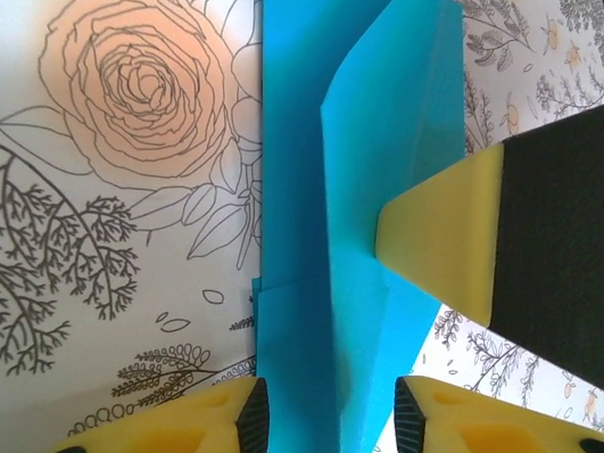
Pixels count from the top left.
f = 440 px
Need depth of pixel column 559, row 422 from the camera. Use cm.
6.6 centimetres
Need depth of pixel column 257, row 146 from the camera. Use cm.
10.8 centimetres
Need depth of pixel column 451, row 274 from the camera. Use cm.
8.8 centimetres
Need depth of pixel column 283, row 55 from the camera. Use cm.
11.2 centimetres
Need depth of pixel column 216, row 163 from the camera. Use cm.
10.1 centimetres
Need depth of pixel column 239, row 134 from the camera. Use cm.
10.5 centimetres
